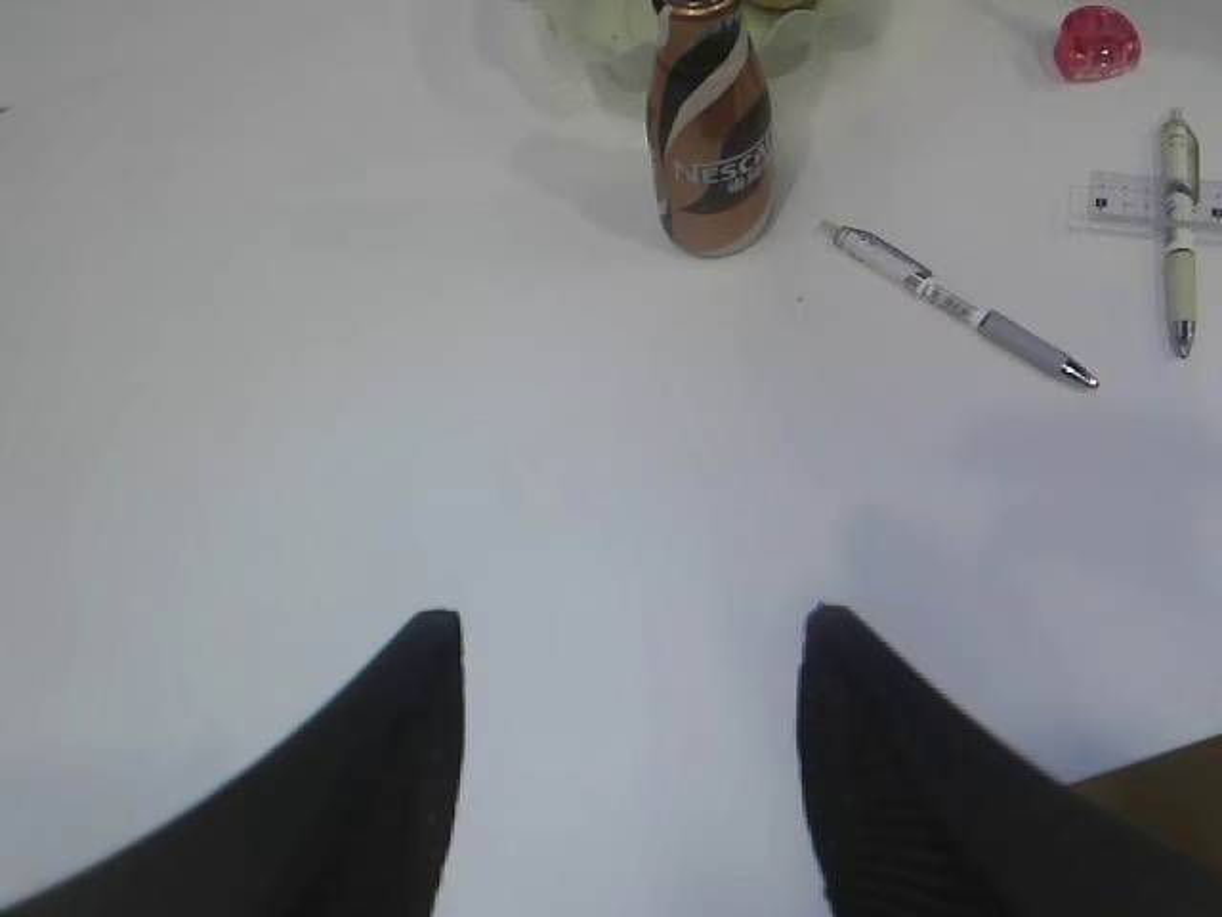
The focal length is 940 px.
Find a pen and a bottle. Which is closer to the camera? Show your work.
Pen: pixel (881, 256), depth ≈ 44.9 cm
Bottle: pixel (711, 109), depth ≈ 39.5 cm
Comparison: 39.5 < 44.9
Answer: bottle
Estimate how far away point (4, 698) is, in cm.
41.6
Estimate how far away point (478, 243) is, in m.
0.502
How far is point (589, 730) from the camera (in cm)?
37.0
